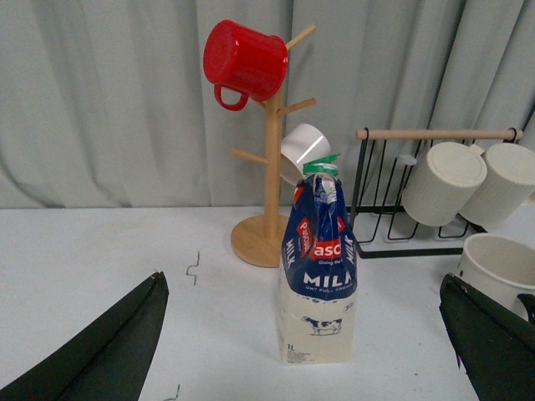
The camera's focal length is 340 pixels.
Q: The milk — left of the gripper or not? (Y/N)
A: N
Q: By how much should the gripper move forward to bring its tips level with the milk?
A: 5.0 inches
